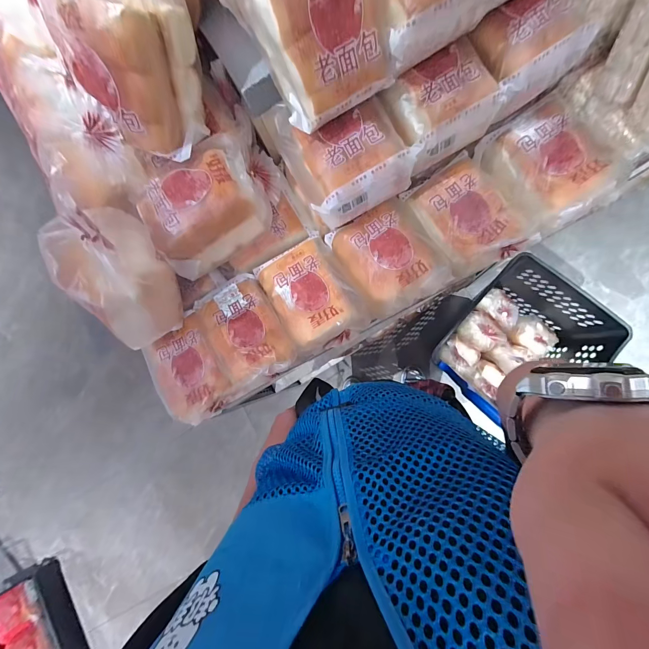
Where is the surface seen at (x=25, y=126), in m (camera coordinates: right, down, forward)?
(-0.460, -0.305, 0.476)

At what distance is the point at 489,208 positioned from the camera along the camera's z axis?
1.755 ft

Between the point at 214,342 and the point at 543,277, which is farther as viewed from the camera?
the point at 543,277

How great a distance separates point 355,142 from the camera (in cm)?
45.3

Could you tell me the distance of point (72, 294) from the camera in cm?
39.2

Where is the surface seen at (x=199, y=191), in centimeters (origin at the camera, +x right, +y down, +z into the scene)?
(-18.8, -20.0, 46.7)

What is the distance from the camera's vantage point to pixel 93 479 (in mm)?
1540

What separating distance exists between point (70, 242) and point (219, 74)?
1.106 feet

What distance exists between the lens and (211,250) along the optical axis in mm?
523

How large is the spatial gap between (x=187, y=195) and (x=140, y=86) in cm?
13.3

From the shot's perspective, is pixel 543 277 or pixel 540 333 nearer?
pixel 543 277

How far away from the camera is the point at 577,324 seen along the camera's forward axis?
40.06 inches

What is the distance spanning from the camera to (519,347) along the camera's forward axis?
1108 mm

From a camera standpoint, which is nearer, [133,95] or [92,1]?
[92,1]

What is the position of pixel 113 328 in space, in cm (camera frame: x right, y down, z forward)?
(-32.7, 0.7, 47.8)

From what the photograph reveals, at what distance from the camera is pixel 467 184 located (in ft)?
1.747

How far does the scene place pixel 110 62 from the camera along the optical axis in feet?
1.222

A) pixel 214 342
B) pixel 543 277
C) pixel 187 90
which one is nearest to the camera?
pixel 187 90

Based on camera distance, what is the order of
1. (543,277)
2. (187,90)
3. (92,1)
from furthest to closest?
1. (543,277)
2. (187,90)
3. (92,1)

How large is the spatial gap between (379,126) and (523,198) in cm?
28.5

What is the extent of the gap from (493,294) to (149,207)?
1.119 m

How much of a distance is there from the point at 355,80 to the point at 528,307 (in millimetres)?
1054

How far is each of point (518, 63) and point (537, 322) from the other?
0.913 meters
